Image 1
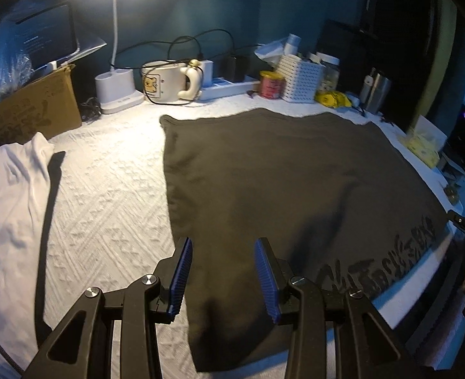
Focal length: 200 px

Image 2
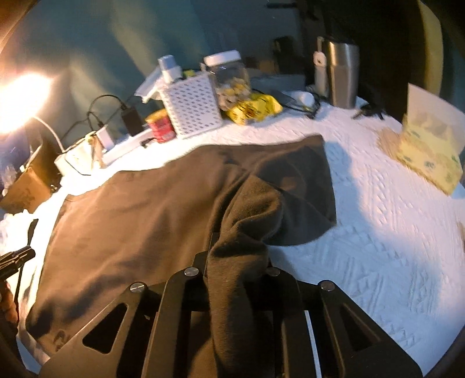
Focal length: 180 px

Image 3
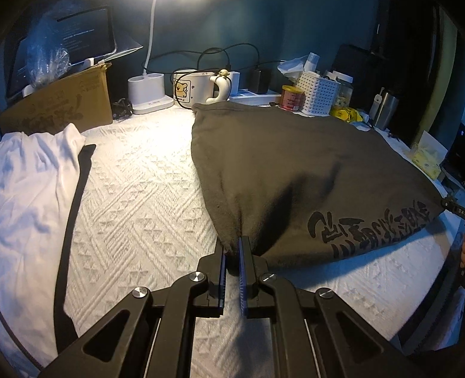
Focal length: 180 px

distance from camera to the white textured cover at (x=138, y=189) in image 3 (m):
0.194
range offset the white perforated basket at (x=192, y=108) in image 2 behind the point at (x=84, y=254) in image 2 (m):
0.127
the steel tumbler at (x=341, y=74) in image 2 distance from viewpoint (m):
0.256
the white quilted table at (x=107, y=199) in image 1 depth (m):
0.192
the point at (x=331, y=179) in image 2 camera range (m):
0.180
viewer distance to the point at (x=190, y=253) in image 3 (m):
0.151
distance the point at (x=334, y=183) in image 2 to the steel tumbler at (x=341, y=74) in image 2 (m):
0.263
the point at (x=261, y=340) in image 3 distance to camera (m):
0.103
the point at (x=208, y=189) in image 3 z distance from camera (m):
0.165
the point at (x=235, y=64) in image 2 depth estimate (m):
0.267
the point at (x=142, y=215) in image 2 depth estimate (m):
0.204
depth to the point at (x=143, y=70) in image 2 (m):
0.304
